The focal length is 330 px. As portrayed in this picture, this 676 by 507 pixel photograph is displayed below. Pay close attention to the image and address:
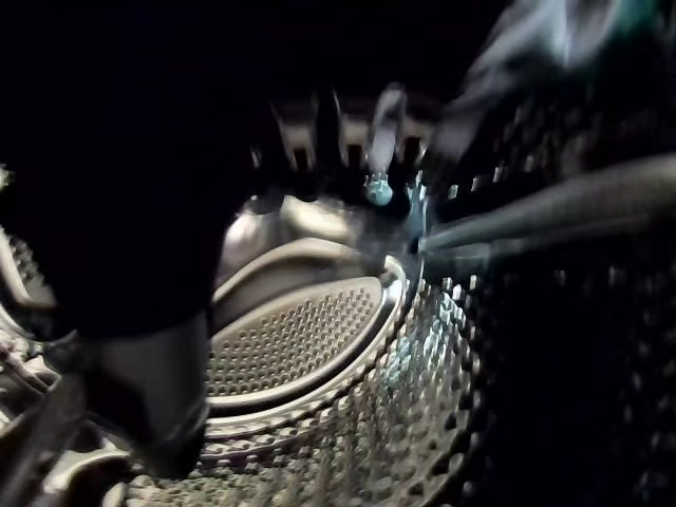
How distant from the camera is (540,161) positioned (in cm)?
7.3

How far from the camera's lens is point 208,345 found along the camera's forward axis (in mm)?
72

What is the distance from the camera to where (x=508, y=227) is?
80 millimetres

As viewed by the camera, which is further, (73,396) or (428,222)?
(428,222)

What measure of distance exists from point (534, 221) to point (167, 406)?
0.284 feet

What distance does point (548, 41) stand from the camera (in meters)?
0.07

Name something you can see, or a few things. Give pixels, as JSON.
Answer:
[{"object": "perforated steel drum", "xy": [307, 338]}]

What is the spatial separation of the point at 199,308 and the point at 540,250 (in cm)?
8.2

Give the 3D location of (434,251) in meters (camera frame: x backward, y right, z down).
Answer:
(-0.106, 0.036, -0.005)

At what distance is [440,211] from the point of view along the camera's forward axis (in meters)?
0.10

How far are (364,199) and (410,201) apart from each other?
15 millimetres

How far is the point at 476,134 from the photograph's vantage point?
83 millimetres

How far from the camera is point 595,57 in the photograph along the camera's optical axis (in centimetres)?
6.3

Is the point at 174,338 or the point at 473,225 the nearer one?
the point at 174,338

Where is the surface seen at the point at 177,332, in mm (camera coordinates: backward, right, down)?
(-63, -27, 12)

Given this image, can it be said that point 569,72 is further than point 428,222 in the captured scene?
No

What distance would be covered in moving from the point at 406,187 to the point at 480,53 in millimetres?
43

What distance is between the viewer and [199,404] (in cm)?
7.3
